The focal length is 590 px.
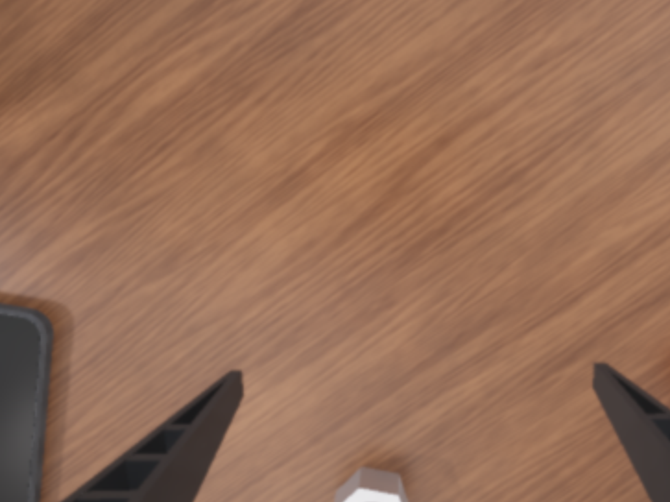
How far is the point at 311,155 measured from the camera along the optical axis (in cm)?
26.1

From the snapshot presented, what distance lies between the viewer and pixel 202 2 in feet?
0.823

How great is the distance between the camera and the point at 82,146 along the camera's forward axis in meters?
0.272

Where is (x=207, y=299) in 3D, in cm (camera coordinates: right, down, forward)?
(-5.6, 2.2, 28.3)

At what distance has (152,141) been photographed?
268 millimetres

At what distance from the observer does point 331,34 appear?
247mm

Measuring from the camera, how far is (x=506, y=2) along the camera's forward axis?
235 mm

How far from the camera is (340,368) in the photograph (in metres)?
0.284

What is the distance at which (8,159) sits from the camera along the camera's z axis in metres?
0.277

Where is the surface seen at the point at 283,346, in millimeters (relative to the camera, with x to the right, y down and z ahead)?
(-22, 44, 285)

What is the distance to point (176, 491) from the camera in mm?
115
